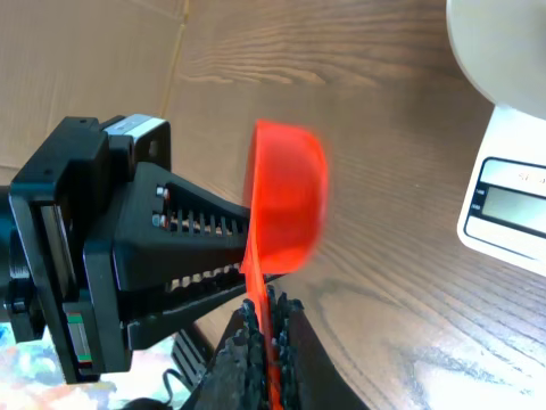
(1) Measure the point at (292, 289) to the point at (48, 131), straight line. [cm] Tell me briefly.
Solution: Somewhere around 62.7 cm.
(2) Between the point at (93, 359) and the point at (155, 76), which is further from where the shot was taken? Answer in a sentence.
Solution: The point at (155, 76) is the farther one.
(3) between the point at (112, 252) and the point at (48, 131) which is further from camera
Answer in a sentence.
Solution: It would be the point at (48, 131).
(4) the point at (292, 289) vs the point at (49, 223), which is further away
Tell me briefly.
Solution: The point at (292, 289), I'd say.
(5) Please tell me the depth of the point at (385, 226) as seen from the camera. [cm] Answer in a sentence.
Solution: That's 32.8 cm.
